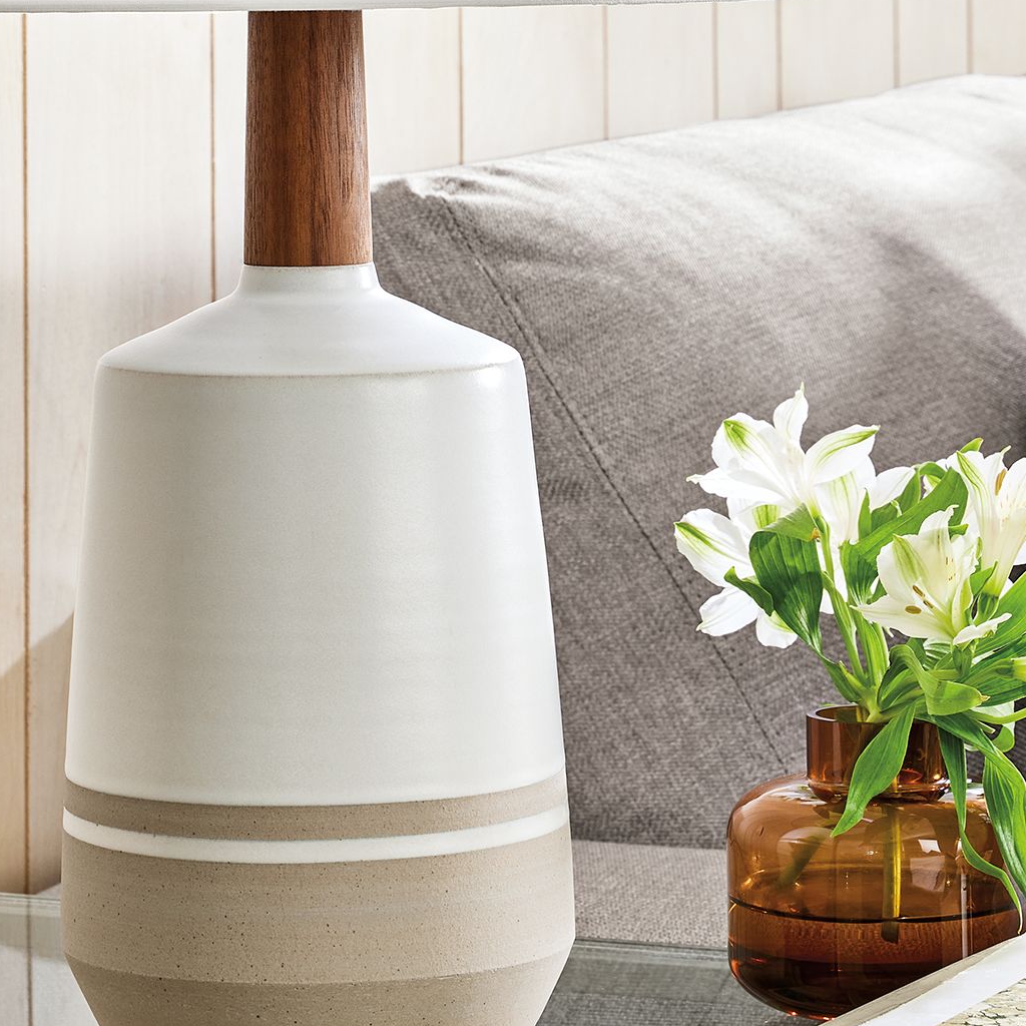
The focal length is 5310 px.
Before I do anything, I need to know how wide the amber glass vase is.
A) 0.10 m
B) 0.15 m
A
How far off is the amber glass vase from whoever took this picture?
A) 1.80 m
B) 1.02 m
A
